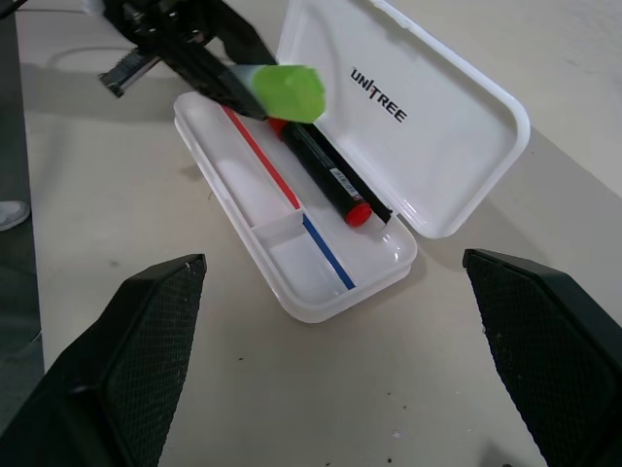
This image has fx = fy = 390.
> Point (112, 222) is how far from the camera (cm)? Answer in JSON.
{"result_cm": 23.4}
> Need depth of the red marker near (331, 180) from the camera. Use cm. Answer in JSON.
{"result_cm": 24.2}
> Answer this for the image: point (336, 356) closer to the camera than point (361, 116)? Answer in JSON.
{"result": true}
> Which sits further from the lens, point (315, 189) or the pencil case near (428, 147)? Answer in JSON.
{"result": "point (315, 189)"}
